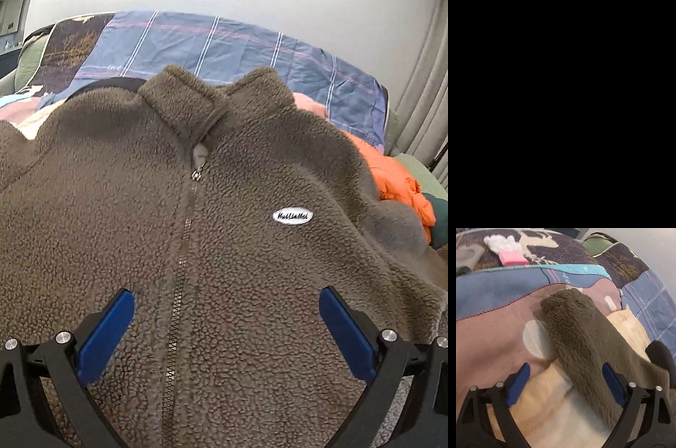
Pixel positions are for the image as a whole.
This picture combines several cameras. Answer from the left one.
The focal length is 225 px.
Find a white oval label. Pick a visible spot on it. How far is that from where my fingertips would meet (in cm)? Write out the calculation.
Where the fingertips would meet: pixel (229, 288), depth ~ 12.9 cm
White oval label: pixel (292, 216), depth ~ 23.1 cm
Ahead = object depth - fingertip depth = 23.1 - 12.9 = 10.2 cm
Right of the fingertips ~ 6.8 cm
Down from the fingertips ~ -4.6 cm
Total distance = sqrt(ahead**2 + right**2 + down**2) = sqrt(10.2**2 + 6.8**2 + (-4.6)**2) = 13.1 cm
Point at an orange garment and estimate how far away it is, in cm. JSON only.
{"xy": [398, 186], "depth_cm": 31.0}
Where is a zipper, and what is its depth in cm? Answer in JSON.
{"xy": [178, 280], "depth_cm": 16.1}
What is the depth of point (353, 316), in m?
0.076
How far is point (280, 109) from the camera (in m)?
0.243
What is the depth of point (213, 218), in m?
0.212
